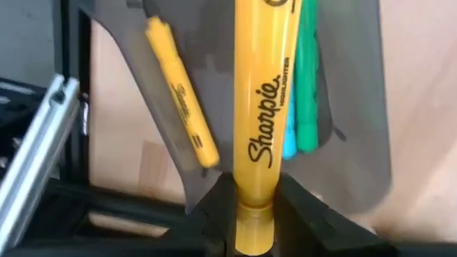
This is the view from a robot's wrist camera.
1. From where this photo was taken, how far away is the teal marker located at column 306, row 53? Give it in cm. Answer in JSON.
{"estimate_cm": 19.0}
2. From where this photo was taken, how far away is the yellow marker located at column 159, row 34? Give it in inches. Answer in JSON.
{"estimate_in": 7.4}
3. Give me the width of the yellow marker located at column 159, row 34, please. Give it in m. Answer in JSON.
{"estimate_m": 0.016}
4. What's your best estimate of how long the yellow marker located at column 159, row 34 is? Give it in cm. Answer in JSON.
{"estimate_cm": 12.4}
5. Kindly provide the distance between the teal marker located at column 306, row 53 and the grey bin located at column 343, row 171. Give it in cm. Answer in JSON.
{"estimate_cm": 12.4}
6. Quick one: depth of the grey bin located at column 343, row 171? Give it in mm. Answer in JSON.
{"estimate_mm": 255}
